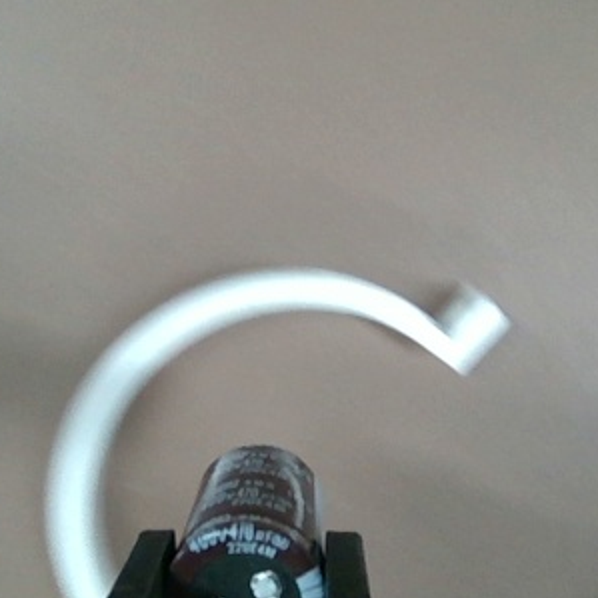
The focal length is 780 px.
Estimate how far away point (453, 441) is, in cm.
28.5
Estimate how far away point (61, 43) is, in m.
0.260
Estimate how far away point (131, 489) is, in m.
0.276
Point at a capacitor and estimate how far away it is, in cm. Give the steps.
Pixel: (251, 537)
Edge pixels: (171, 560), (323, 560)
Apparent span = 323 - 171 = 152 px
Actual span ≈ 2.7 cm
Depth = focal length · actual span / apparent span = 780 · 2.7 / 152 = 13.9 cm
